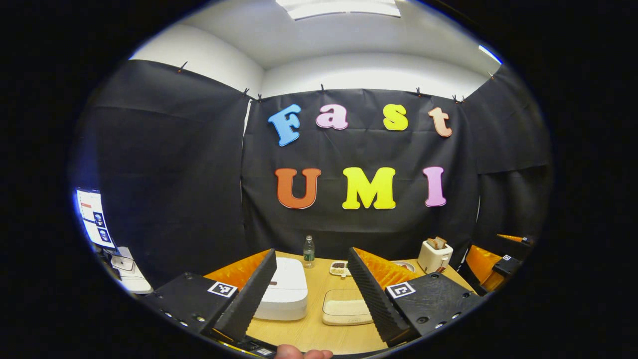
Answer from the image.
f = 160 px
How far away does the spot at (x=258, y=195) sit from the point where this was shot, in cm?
103.1 cm
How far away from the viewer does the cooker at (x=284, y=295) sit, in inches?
12.3 in
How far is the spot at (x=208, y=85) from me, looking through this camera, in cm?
69.2 cm
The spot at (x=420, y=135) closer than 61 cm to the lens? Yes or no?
No
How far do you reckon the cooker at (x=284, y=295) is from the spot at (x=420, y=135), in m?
1.168 m
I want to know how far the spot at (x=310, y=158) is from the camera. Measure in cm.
101.8 cm
